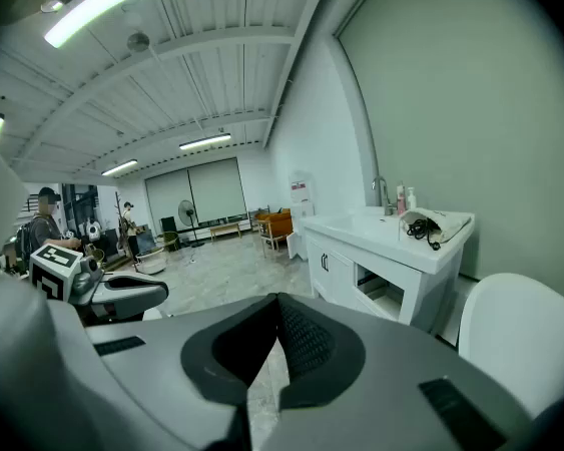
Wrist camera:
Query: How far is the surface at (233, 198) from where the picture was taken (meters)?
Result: 4.455 m
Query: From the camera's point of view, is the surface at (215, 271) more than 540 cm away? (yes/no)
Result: no
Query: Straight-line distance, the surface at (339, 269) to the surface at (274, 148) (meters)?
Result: 3.638 m
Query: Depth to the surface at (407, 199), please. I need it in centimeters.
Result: 73.2 cm
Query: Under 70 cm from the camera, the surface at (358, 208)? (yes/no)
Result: no
